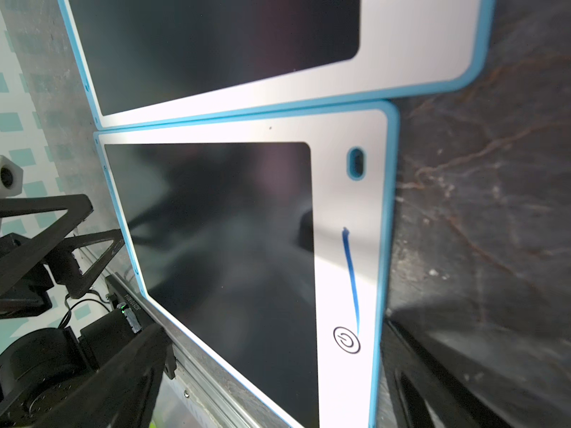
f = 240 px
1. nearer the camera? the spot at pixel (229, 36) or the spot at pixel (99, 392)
spot at pixel (99, 392)
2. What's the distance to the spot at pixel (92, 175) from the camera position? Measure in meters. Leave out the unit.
0.286
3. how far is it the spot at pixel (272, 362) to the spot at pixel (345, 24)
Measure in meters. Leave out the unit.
0.170
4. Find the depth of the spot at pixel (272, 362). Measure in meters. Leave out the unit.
0.159
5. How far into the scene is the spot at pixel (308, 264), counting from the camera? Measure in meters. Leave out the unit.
0.115
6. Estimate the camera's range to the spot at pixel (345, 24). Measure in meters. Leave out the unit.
0.073
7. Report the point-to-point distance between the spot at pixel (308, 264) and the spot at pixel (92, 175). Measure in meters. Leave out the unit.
0.313
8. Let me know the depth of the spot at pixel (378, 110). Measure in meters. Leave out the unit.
0.076
